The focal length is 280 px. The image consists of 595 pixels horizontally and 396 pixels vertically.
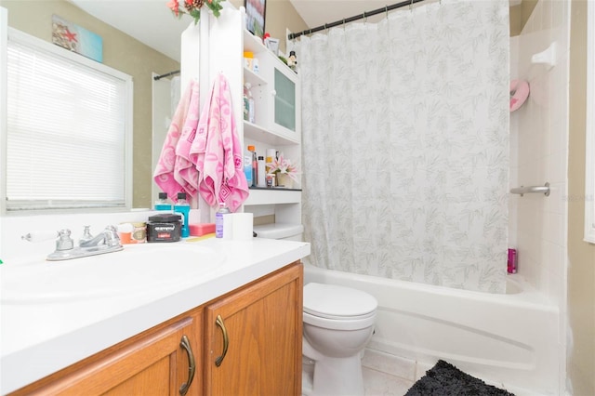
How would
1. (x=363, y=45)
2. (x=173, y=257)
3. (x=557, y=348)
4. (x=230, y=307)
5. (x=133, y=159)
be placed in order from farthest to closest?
(x=363, y=45), (x=557, y=348), (x=133, y=159), (x=173, y=257), (x=230, y=307)

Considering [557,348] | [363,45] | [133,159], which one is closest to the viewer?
[133,159]

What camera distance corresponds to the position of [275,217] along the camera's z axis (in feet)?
6.50

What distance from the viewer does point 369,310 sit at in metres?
1.26

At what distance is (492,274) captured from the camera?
148 centimetres

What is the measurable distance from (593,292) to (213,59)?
189cm

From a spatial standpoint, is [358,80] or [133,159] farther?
[358,80]

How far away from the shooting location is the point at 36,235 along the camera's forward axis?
2.33 feet

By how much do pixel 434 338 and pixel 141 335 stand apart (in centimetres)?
157

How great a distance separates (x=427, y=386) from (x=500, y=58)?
170 centimetres

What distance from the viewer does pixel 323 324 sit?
1245 mm

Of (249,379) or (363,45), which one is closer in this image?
(249,379)

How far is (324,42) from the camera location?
187 cm

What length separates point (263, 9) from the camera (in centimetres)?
173

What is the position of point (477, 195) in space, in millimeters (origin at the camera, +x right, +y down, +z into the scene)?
(957, -12, 1490)

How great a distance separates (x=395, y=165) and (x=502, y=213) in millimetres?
591

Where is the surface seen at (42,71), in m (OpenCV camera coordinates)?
(-0.73, -0.36, 0.80)

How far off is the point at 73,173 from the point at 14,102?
0.23m

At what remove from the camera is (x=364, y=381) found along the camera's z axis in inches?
58.4

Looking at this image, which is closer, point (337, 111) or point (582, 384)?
point (582, 384)

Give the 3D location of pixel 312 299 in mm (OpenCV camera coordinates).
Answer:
(75, 498, 1372)

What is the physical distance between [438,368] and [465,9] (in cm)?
192

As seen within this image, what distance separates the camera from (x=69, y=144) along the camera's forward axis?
34.1 inches
